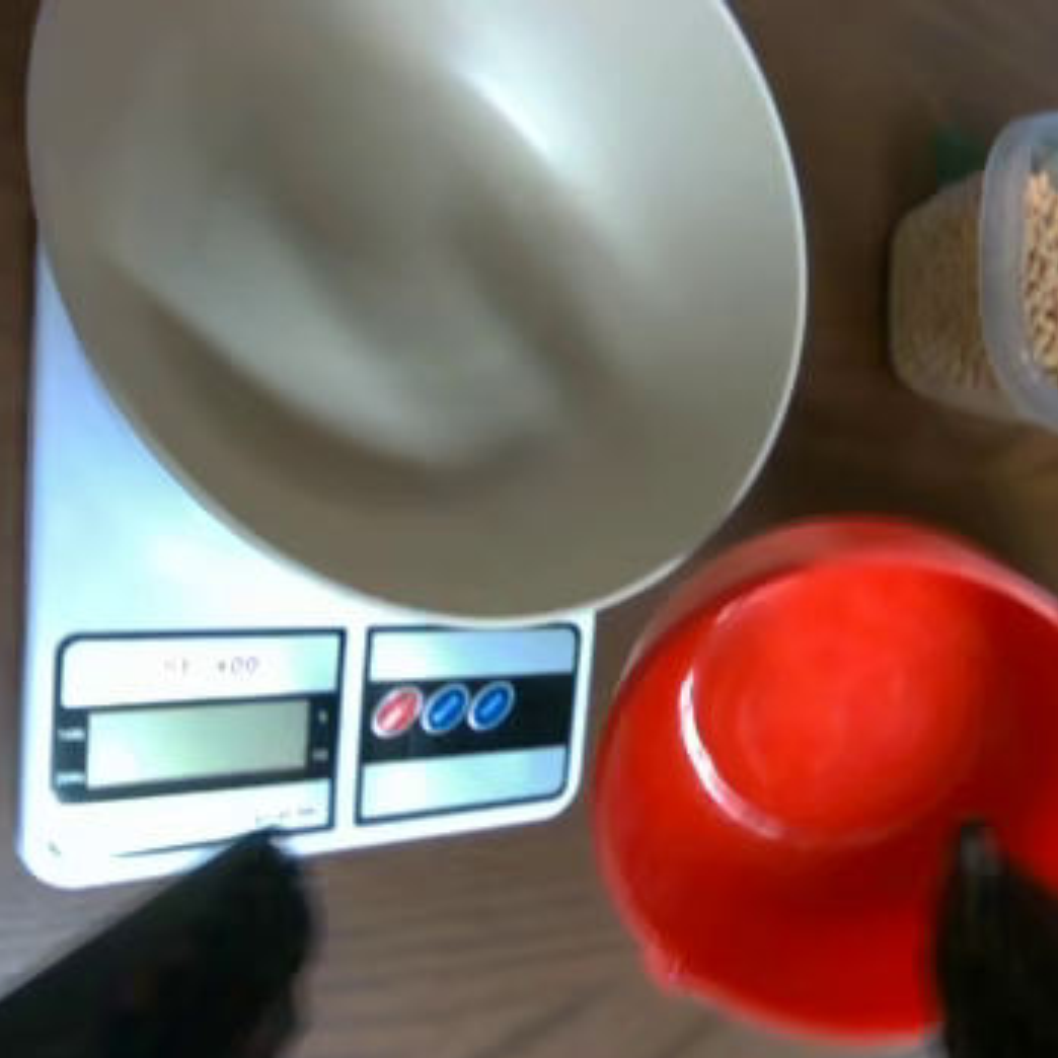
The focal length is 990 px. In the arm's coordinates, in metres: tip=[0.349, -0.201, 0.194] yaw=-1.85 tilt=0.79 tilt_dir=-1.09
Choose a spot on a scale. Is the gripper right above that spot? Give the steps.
Scale: pixel (250, 700)
Spot straight below the gripper: (187, 715)
Gap right in the image ≈ 0.015 m
Gap up in the image ≈ 0.003 m
Image right, in the arm's axes = (cos(yaw), sin(yaw)) = (cos(-1.85), sin(-1.85)) = (-0.276, -0.961)
Image up, in the arm's axes = (-sin(yaw), cos(yaw)) = (0.961, -0.276)
Move = gap right × image right + gap up × image up = 0.015 × (-0.276, -0.961) + 0.003 × (0.961, -0.276) = (-0.001, -0.015) m
New position = tip + move = (0.349, -0.201) + (-0.001, -0.015) = (0.348, -0.216) m
Distance to move = √((-0.001)² + (-0.015)²) = 0.015 m
Lined up (within 0.02 m)? 0.015 < 0.02, so yes
